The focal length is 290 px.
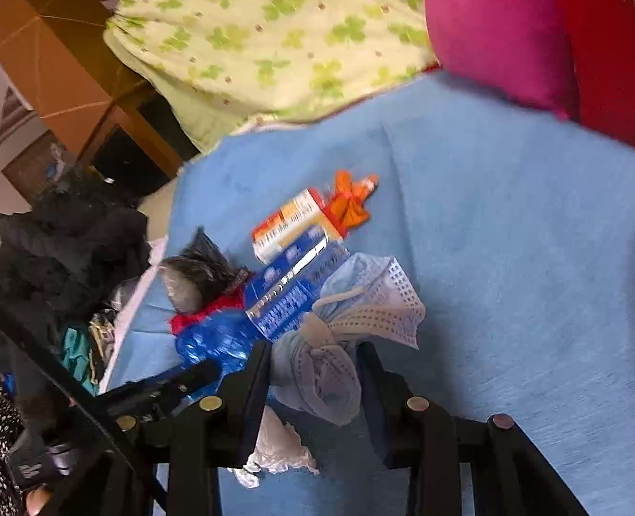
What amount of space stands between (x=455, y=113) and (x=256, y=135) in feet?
1.421

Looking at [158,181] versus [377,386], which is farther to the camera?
[158,181]

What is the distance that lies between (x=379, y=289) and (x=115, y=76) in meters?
1.173

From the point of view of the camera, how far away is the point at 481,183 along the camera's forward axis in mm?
226

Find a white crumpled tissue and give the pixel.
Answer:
(277, 450)

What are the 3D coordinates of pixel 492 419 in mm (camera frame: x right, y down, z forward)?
(52, 47, 65)

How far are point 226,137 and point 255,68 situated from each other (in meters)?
0.285

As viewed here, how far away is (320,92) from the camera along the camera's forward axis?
67.5 centimetres

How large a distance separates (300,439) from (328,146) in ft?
1.447

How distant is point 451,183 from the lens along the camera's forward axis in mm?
246

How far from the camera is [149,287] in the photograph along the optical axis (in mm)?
535

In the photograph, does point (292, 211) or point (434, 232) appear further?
point (292, 211)

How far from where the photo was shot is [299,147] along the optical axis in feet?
1.850

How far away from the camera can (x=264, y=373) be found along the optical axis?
0.101 metres

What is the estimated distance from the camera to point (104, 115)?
72.3 cm

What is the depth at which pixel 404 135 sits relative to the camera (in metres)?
0.352

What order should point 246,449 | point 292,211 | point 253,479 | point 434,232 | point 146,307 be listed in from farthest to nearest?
point 146,307
point 292,211
point 434,232
point 253,479
point 246,449

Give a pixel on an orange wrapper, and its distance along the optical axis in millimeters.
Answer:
[348, 202], 288 millimeters

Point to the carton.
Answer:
[296,226]

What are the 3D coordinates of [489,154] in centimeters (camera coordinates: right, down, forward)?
(17.2, -10.5, 24.2)
